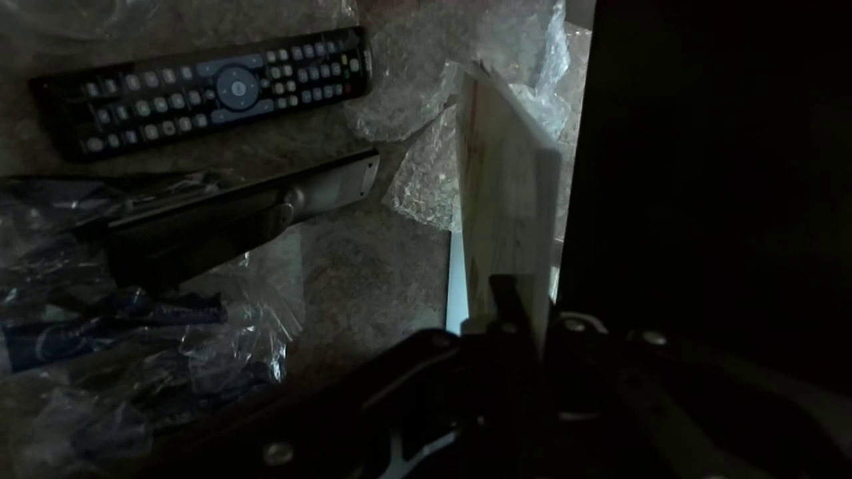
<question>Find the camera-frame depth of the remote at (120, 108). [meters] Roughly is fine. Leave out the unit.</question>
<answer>0.27</answer>
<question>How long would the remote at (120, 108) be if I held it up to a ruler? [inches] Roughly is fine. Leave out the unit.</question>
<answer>8</answer>
